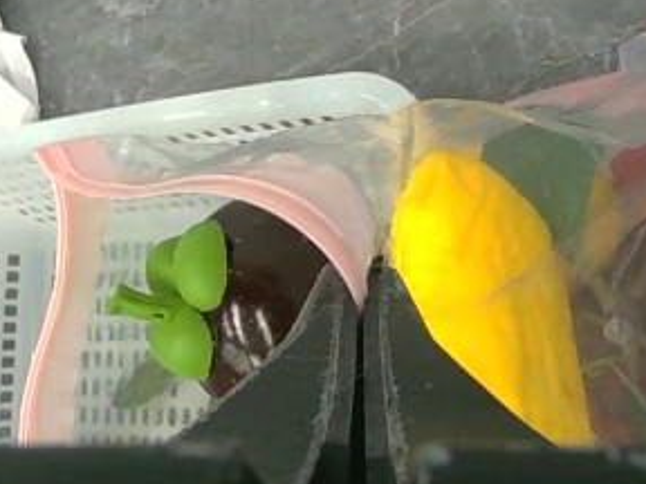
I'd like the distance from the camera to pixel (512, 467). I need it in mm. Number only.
34
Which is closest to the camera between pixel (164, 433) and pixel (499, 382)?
pixel (499, 382)
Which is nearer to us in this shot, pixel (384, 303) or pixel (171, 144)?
pixel (384, 303)
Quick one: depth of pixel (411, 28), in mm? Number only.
460
